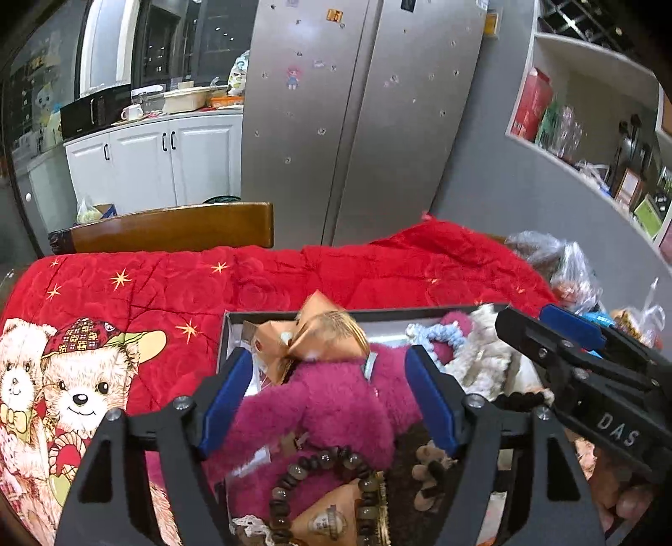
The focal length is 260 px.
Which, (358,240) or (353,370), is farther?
(358,240)

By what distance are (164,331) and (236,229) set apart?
0.205 m

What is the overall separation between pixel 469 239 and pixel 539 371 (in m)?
0.236

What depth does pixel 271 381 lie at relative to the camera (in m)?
0.181

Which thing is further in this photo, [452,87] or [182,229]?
[452,87]

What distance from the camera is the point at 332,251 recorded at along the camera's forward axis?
33.4cm

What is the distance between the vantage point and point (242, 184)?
99.0 cm

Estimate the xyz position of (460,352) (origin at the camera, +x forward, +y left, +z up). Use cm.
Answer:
(17.9, -10.3, -5.6)

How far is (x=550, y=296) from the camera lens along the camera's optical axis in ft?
1.083

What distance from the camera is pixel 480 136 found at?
836 millimetres

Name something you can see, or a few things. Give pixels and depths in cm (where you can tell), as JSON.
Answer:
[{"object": "brown bead bracelet", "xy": [324, 483]}, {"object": "fridge", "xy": [357, 126], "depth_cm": 87.3}, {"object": "orange bow", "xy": [307, 336], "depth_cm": 15.1}, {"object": "dark shallow box", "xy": [290, 313], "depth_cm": 20.3}]

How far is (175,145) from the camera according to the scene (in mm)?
1102

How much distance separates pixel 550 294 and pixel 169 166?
1.703m

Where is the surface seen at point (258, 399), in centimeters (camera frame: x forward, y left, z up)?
(11.8, 3.6, -6.0)

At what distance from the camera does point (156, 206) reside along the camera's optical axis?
1.335 m

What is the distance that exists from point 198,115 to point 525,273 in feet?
4.973

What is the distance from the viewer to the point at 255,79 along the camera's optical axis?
0.683m

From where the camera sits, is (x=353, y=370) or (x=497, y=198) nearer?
(x=353, y=370)
